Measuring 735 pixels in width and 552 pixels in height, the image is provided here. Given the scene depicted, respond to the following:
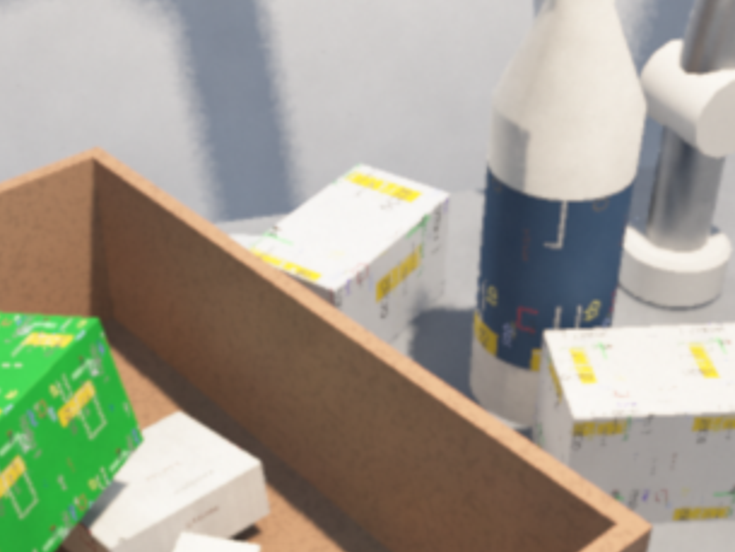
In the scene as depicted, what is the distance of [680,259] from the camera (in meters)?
0.780

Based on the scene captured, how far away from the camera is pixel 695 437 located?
61.0cm

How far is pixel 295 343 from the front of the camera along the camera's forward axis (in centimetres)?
61.0

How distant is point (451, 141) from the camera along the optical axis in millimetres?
1320

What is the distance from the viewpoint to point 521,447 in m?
0.509

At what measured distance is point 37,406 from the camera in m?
0.513

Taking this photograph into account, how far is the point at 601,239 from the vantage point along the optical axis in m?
0.635

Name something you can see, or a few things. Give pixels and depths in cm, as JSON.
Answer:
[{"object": "bottle", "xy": [560, 155], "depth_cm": 60.2}]

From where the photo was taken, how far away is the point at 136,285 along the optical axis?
728mm
